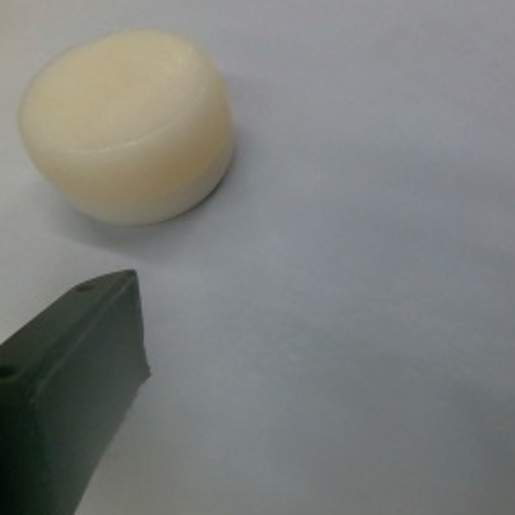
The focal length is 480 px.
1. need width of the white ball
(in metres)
0.063
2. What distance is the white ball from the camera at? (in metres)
0.146
